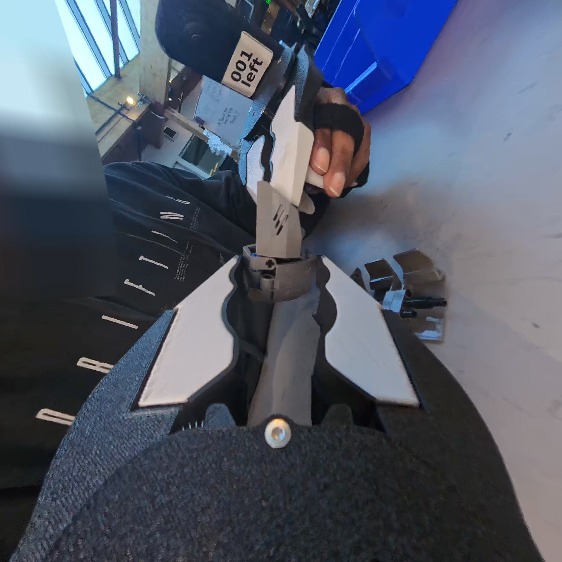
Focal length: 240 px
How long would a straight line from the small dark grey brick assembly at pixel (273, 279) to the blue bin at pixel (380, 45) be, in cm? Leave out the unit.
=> 30.9
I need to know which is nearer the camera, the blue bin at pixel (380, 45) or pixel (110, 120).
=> blue bin at pixel (380, 45)
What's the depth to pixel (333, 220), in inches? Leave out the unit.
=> 12.6
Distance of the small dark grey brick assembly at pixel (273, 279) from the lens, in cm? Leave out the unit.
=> 13.1
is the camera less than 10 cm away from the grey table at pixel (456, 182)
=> nope
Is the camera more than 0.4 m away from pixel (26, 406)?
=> nope
